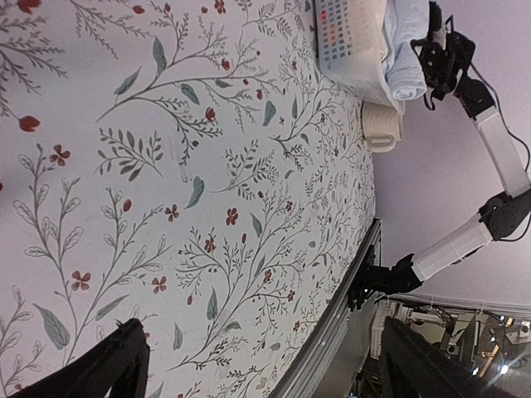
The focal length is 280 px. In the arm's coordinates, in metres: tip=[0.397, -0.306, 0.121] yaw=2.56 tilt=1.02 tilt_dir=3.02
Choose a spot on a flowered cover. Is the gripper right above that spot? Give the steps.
Flowered cover: pixel (187, 192)
Going straight down, the gripper lands at: (112, 269)
Offset right in the image ≈ 0.067 m
Offset up in the image ≈ 0.047 m
Image right, in the arm's axes = (cos(yaw), sin(yaw)) = (cos(2.56), sin(2.56)) = (-0.836, 0.549)
Image up, in the arm's axes = (-sin(yaw), cos(yaw)) = (-0.549, -0.836)
Move = offset right · image right + offset up · image up = 0.067 · (-0.836, 0.549) + 0.047 · (-0.549, -0.836) = (-0.082, -0.003) m
New position = tip + move = (0.397, -0.306) + (-0.082, -0.003) = (0.315, -0.309) m
Distance to move = √((-0.082)² + (-0.003)²) = 0.082 m
Lined up (within 0.02 m)? 0.082 ≥ 0.02, so no
